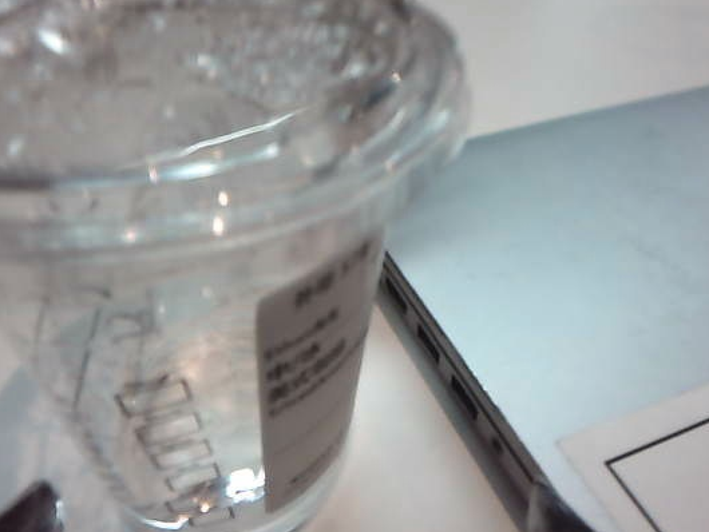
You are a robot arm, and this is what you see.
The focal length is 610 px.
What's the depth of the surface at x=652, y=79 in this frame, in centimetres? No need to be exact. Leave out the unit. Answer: 35
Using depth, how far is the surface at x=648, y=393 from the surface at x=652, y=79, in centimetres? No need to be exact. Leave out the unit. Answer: 26
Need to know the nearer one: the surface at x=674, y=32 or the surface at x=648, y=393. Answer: surface at x=648, y=393
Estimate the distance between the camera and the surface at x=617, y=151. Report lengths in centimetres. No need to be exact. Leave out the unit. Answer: 24
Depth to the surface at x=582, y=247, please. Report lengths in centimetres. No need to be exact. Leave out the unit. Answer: 20
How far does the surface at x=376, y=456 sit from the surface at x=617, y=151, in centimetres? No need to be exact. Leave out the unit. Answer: 16
